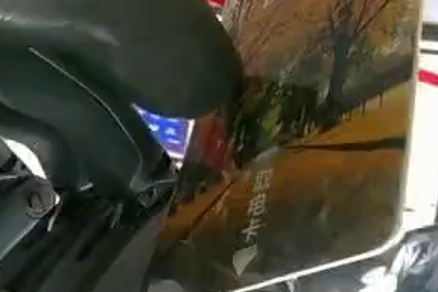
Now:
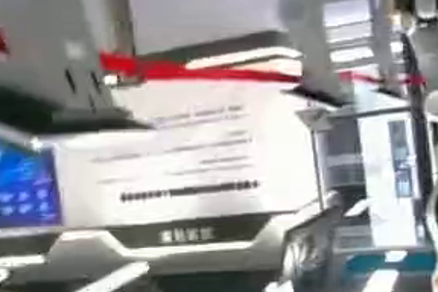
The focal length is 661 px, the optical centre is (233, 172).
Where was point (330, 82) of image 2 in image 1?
out of view
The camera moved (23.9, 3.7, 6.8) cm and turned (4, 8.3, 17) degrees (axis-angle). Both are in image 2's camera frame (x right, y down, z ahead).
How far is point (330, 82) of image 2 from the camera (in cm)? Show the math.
Match in image 1: out of view, so can't triangulate
Depth ≈ 316.1 cm
